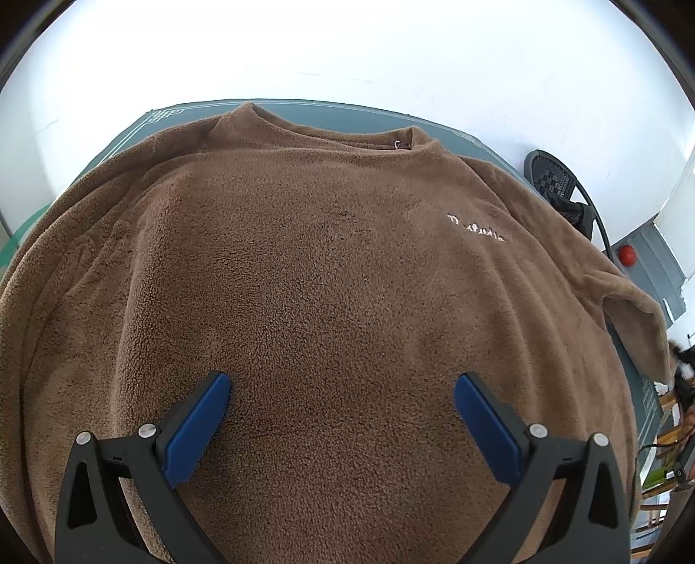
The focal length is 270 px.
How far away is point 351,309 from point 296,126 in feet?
0.811

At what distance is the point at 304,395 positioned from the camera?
107 millimetres

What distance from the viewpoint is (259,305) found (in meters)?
0.128

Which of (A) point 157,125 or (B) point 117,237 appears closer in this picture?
(B) point 117,237

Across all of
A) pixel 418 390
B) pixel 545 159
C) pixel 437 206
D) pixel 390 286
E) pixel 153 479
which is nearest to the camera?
pixel 153 479

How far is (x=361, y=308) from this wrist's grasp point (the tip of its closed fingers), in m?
0.031

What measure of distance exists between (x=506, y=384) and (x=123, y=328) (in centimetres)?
20.5

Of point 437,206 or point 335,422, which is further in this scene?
point 437,206

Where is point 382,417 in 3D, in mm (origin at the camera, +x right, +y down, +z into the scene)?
(17, 53, 107)

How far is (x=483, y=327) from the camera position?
150mm

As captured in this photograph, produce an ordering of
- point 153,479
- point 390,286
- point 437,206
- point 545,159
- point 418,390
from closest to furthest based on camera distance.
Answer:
point 153,479
point 418,390
point 390,286
point 437,206
point 545,159

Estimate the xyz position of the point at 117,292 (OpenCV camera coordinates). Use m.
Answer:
(-0.131, -0.001, 0.115)

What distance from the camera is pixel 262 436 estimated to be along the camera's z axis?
0.303 ft

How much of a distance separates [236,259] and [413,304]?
0.104 metres

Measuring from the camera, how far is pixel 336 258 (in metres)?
0.159

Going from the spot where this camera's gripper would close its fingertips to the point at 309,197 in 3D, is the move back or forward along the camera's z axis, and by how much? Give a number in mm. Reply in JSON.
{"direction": "forward", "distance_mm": 61}

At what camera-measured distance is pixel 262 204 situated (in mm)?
176

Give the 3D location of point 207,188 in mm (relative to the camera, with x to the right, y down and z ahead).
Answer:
(-103, -81, 174)

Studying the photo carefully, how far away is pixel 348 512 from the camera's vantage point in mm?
78

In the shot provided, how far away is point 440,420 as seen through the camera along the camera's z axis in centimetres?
10.9

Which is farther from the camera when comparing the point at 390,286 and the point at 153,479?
the point at 390,286

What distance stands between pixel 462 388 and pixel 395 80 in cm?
63.4

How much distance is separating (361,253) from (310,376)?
0.086m

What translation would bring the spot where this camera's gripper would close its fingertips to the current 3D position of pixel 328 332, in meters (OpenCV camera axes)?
(-0.007, -0.016, -0.002)

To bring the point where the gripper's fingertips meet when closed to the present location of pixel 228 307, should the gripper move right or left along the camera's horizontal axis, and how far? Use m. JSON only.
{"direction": "left", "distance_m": 0.056}

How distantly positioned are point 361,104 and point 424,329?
0.576 meters

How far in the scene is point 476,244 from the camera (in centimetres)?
20.1
